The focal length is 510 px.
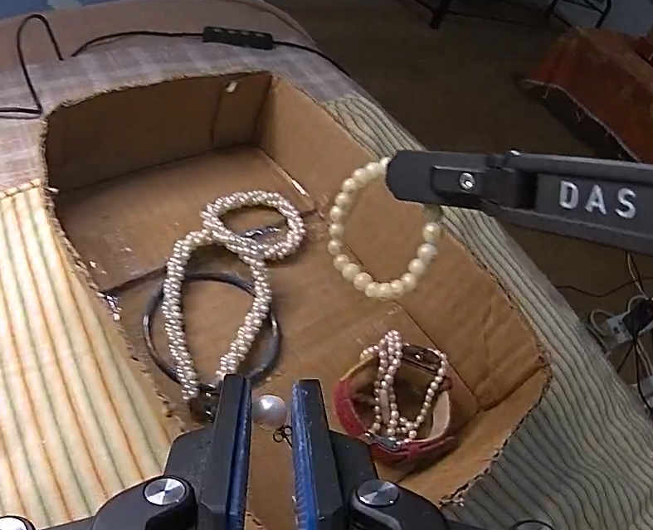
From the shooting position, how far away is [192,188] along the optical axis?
0.31 metres

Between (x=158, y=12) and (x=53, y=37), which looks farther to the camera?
(x=158, y=12)

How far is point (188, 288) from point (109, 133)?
10.4 centimetres

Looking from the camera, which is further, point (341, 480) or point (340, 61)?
point (340, 61)

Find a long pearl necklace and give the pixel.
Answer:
(216, 279)

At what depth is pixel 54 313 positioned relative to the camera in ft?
0.77

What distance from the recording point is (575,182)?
0.10 m

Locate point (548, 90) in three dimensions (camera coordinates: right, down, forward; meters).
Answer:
(0.738, -0.559, 1.493)

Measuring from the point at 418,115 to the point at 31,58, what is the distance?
98.6cm

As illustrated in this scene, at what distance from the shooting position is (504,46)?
1827 millimetres

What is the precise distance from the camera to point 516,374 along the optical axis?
258mm

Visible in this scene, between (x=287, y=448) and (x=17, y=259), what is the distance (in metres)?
0.18

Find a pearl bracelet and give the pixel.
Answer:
[391,404]

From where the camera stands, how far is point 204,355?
0.24 m

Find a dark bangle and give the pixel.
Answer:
(152, 337)

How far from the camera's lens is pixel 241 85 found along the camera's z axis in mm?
317

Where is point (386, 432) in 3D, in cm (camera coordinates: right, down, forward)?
(3.1, 8.4, 24.8)

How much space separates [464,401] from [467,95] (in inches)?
50.30

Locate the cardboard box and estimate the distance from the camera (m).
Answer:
[494, 288], 0.263 m

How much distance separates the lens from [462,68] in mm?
1510

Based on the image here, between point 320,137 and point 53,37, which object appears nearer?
point 320,137

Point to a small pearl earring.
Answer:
(270, 410)
